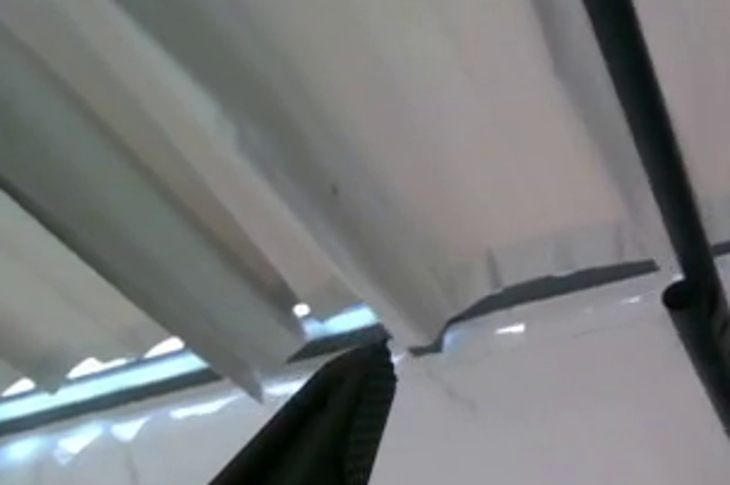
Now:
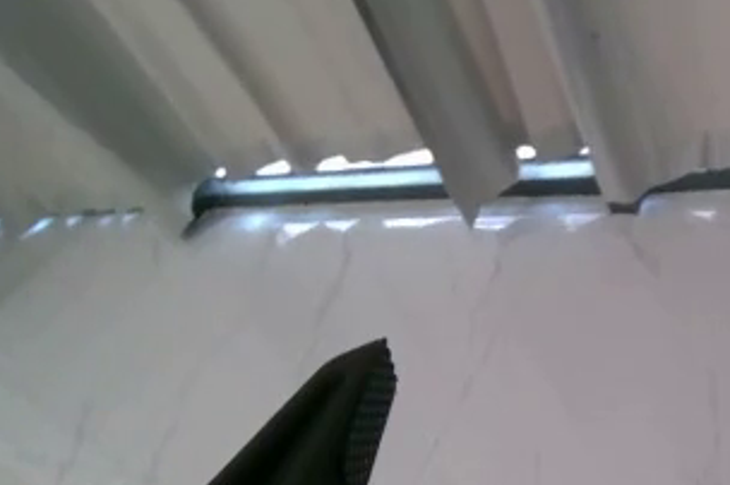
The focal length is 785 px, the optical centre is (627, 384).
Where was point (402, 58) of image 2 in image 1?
[123, 259]
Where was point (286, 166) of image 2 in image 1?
[30, 383]
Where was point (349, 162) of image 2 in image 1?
[103, 362]
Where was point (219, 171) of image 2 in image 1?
out of view
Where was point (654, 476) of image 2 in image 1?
out of view
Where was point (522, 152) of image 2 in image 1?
[299, 311]
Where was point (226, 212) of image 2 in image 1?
out of view
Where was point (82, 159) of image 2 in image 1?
out of view
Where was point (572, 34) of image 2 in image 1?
[309, 199]
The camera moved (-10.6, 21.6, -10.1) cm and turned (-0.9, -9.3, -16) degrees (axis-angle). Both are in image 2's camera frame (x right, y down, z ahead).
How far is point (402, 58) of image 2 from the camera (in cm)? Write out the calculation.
In image 1: (123, 259)
Lens distortion: small
Without the rotation = (123, 259) rotated by (0.9, 9.3, 16) degrees = (334, 150)
Disparity in y = 150 - 58 = 92 px
Pixels from centre = 150 - 384 = -234 px
Depth = (focal length · move down - pixels from centre · move ahead) / disparity = (785 · 21.6 - (-234) · (-10.1)) / 92 = (16956 - 2363.4) / 92 = 14592.6 / 92 = 158.6 cm
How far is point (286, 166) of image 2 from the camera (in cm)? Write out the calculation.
In image 1: (30, 383)
Lens distortion: small
Without the rotation = (30, 383) rotated by (0.9, 9.3, 16) degrees = (230, 239)
Disparity in y = 239 - 166 = 73 px
Pixels from centre = 239 - 384 = -145 px
Depth = (focal length · move down - pixels from centre · move ahead) / disparity = (785 · 21.6 - (-145) · (-10.1)) / 73 = (16956 - 1464.5) / 73 = 15491.5 / 73 = 212.2 cm
